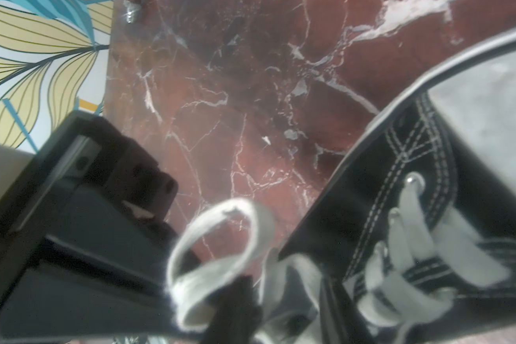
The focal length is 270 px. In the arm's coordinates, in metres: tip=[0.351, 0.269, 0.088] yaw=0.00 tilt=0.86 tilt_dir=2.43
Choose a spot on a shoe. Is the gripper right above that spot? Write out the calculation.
Shoe: pixel (485, 217)
Going straight down, the gripper lands at: (353, 249)
Gap right in the image ≈ 0.056 m
Gap up in the image ≈ 0.026 m
Image right, in the arm's axes = (cos(yaw), sin(yaw)) = (cos(0.00), sin(0.00)) = (1.000, 0.000)
Image up, in the arm's axes = (-sin(yaw), cos(yaw)) = (0.000, 1.000)
Move = gap right · image right + gap up · image up = 0.056 · (1.000, 0.000) + 0.026 · (0.000, 1.000) = (0.056, 0.026) m
New position = tip + move = (0.351, 0.269) + (0.056, 0.026) = (0.407, 0.295) m
Length of the move = √(0.056² + 0.026²) = 0.062 m
Lined up (within 0.02 m)? 0.062 ≥ 0.02, so no
